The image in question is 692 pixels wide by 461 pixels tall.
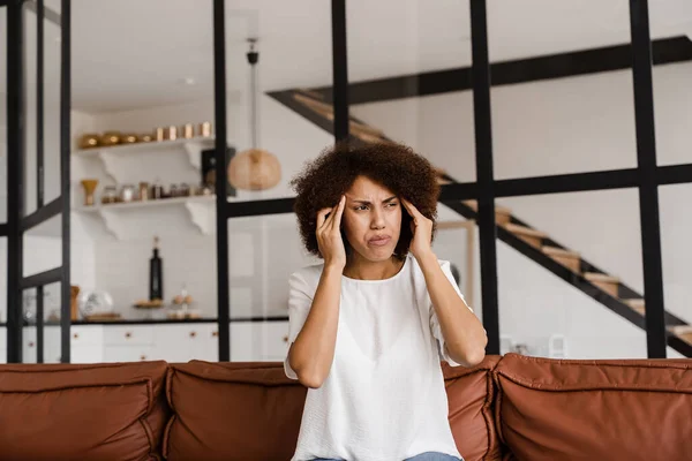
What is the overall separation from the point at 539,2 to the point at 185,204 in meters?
4.14

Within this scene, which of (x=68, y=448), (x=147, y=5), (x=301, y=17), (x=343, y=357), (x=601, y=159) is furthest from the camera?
(x=147, y=5)

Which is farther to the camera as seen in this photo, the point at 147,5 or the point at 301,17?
the point at 147,5

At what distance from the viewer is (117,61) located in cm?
545

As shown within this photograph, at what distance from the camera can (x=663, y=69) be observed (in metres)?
2.68

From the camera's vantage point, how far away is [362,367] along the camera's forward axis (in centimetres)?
178

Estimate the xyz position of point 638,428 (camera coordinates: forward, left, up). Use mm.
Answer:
(1898, -684, -462)

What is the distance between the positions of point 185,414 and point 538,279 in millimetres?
1396

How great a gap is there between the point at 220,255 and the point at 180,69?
2.64 metres

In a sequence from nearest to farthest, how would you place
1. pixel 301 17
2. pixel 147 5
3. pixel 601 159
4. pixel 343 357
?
pixel 343 357 → pixel 601 159 → pixel 301 17 → pixel 147 5

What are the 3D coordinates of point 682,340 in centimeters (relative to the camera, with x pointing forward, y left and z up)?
(261, -108, -35)

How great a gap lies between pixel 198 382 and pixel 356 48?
152 centimetres

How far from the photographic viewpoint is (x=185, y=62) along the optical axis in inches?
215

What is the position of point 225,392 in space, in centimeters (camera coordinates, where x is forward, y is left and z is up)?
(230, 34, -46)

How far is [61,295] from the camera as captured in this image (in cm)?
362

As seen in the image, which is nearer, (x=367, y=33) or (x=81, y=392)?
(x=81, y=392)

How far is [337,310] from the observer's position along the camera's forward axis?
1.75m

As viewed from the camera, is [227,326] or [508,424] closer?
[508,424]

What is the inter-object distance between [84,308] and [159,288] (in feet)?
1.96

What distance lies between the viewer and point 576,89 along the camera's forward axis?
3035mm

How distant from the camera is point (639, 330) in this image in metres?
2.70

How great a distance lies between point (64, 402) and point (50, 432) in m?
0.09

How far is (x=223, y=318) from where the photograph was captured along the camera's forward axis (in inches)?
133
